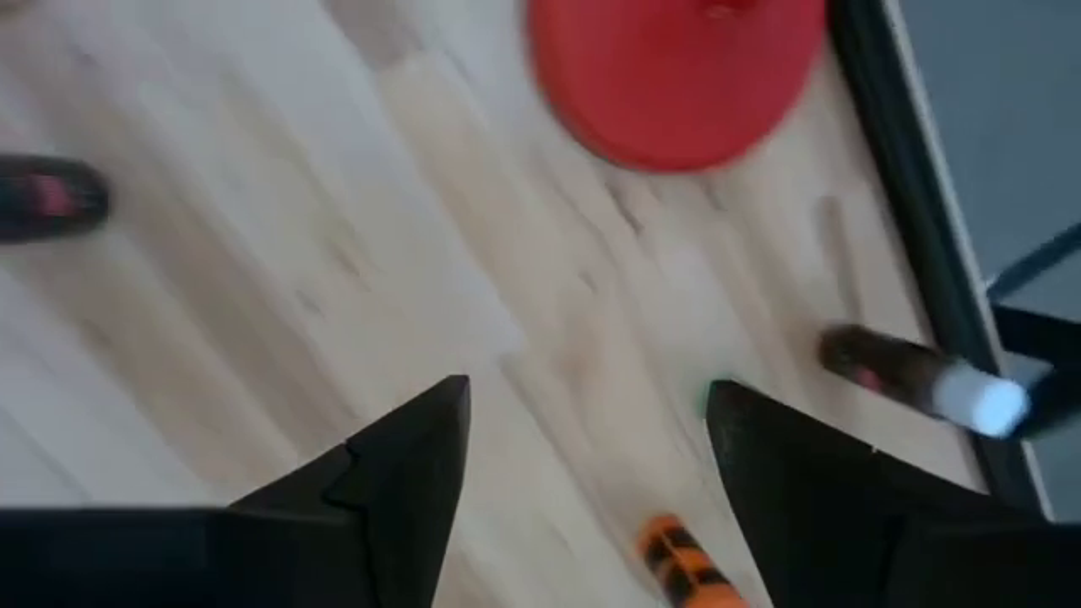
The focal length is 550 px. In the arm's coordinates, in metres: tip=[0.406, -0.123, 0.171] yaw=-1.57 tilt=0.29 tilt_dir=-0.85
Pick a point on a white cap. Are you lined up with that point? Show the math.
White cap: at (977, 399)
Where the gripper would land: (488, 285)
Gap right in the image: about 0.217 m
Gap up in the image: about -0.047 m
Image right, in the arm's axes = (cos(yaw), sin(yaw)) = (cos(-1.57), sin(-1.57)) = (0.001, -1.000)
Image up, in the arm's axes = (-sin(yaw), cos(yaw)) = (1.000, 0.001)
Move = gap right * image right + gap up * image up = 0.217 * (0.001, -1.000) + (-0.047) * (1.000, 0.001) = (-0.047, -0.217) m
New position = tip + move = (0.406, -0.123) + (-0.047, -0.217) = (0.359, -0.340) m
Length of the move = sqrt((-0.047)^2 + (-0.217)^2) = 0.222 m
Lined up (within 0.02 m)? 0.222 >= 0.02, so no
